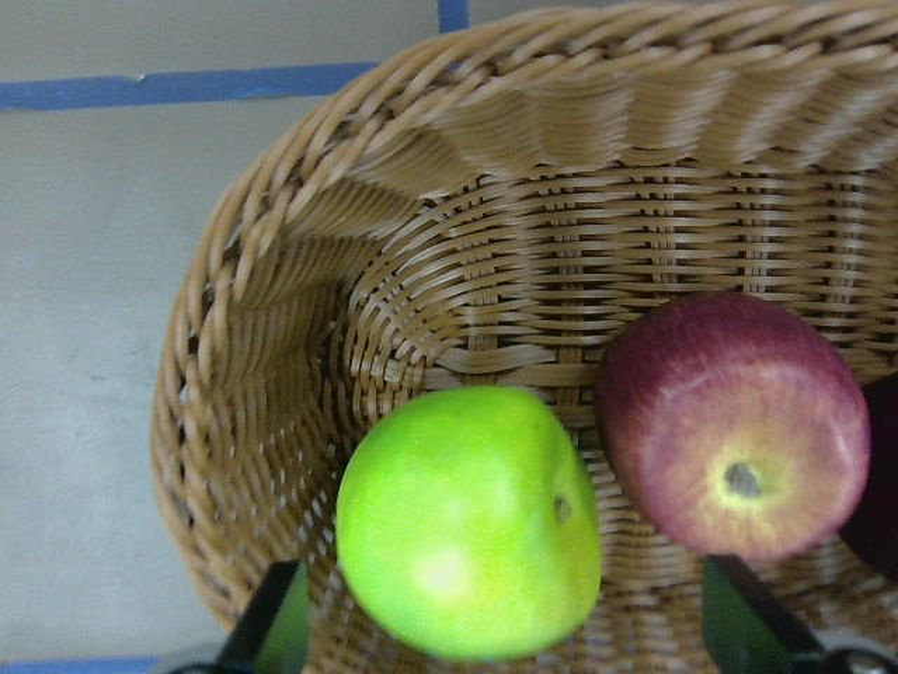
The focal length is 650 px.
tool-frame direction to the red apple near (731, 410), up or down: up
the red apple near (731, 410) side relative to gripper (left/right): right
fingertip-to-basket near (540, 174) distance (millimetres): 127
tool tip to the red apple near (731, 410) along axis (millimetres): 14
